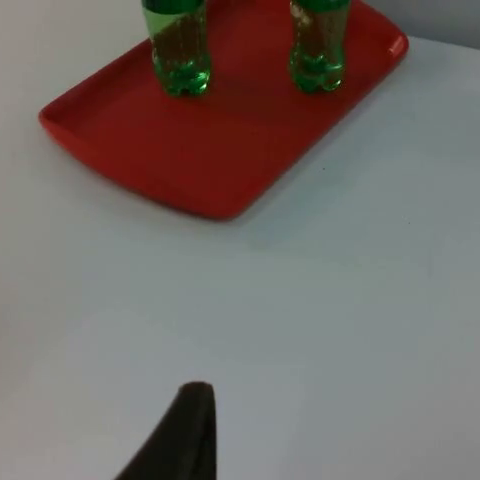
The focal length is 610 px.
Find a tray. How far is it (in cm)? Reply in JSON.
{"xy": [203, 155], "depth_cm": 59.6}
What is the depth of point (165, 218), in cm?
54.6
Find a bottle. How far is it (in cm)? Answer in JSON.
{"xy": [176, 22], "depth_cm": 58.9}
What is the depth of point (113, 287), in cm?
49.7
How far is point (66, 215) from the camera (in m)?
0.556
